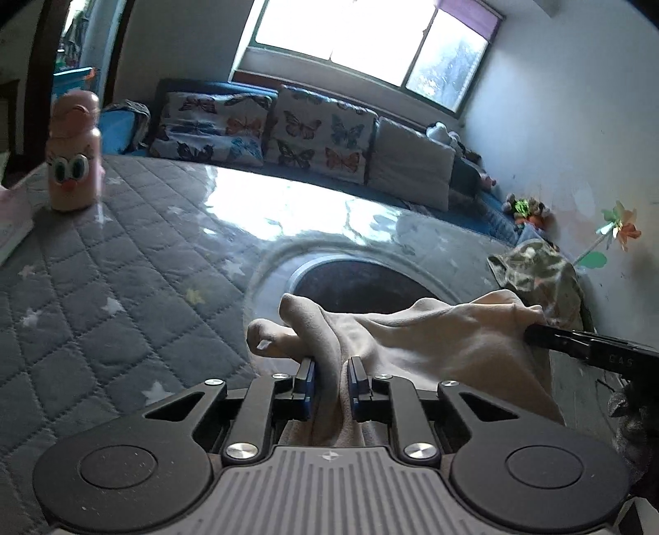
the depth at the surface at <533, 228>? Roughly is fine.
Close to 1.5 metres.
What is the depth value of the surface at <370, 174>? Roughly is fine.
1.8 metres or so.
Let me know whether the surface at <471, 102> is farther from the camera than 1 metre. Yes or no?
yes
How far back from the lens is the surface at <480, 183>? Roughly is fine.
The camera is 2.0 metres from the surface at <480, 183>.
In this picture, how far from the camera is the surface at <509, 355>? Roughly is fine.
The camera is 0.2 metres from the surface at <509, 355>.
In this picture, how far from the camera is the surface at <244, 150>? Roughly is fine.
It's 1.4 metres away.
